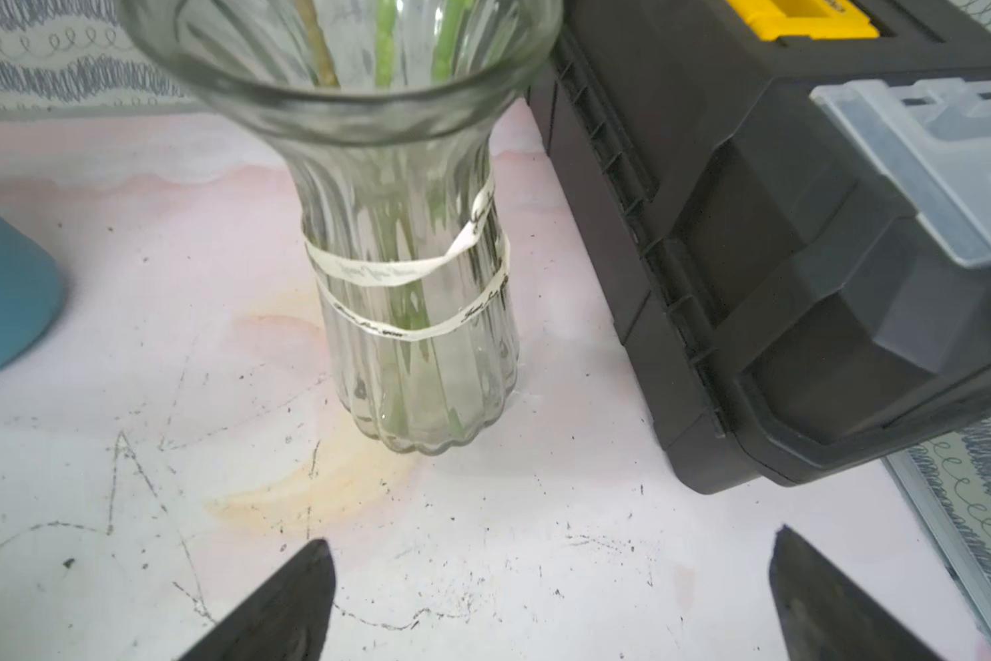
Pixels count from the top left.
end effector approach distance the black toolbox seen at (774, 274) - 8.2 centimetres
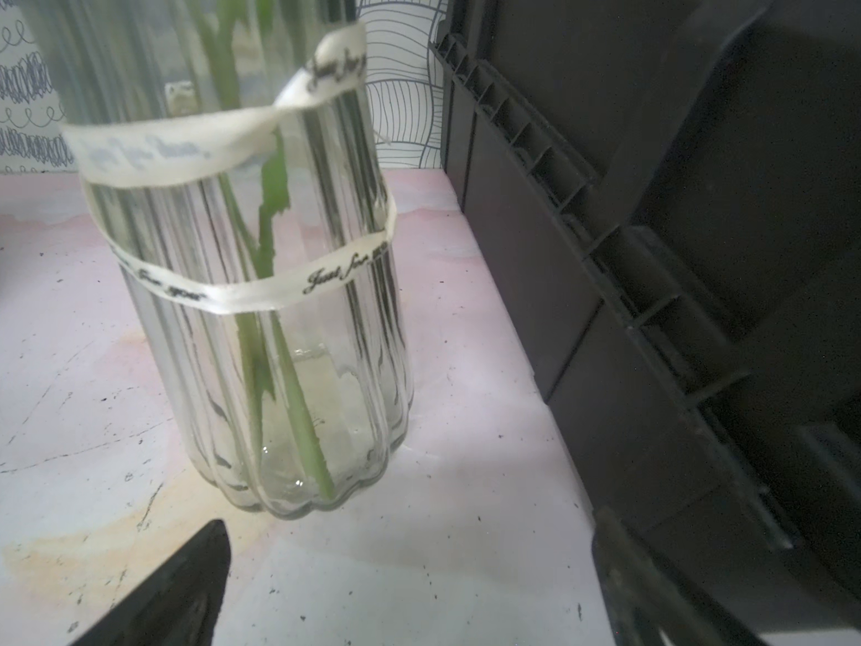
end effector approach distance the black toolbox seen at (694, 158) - 5.4 centimetres
